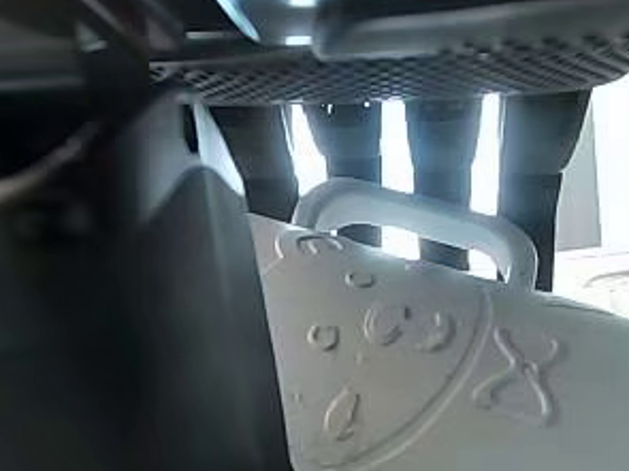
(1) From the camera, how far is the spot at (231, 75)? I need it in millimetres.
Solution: 71 mm
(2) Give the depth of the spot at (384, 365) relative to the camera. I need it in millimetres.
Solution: 92 mm
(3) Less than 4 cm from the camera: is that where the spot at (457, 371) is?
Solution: no
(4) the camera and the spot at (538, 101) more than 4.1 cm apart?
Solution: yes
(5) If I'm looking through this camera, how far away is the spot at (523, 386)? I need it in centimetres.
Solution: 8.6 cm
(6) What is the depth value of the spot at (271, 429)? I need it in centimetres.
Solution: 7.0 cm
